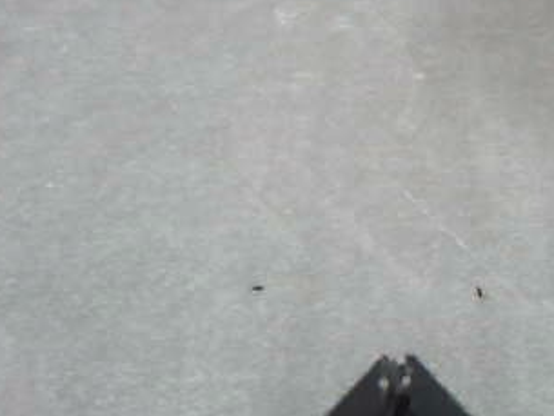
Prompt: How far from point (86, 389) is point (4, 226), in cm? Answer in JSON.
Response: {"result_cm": 8.7}

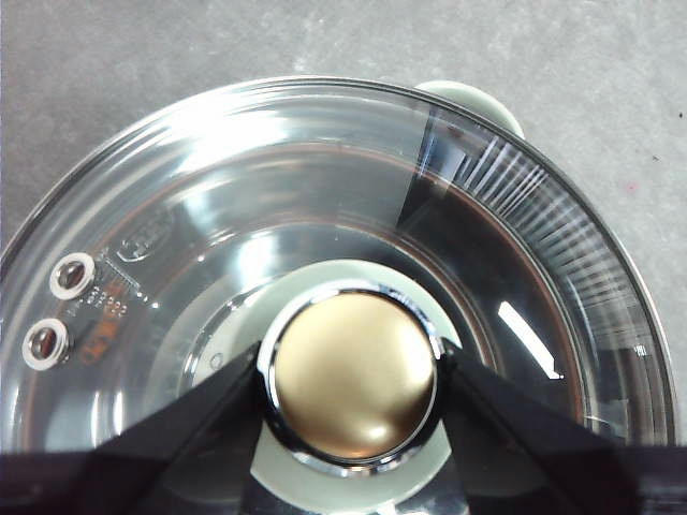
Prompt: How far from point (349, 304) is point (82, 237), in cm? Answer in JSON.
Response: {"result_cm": 11.4}

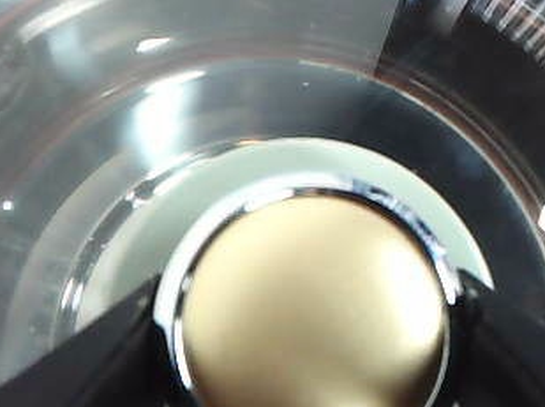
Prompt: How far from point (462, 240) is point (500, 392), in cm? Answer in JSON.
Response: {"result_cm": 4.9}

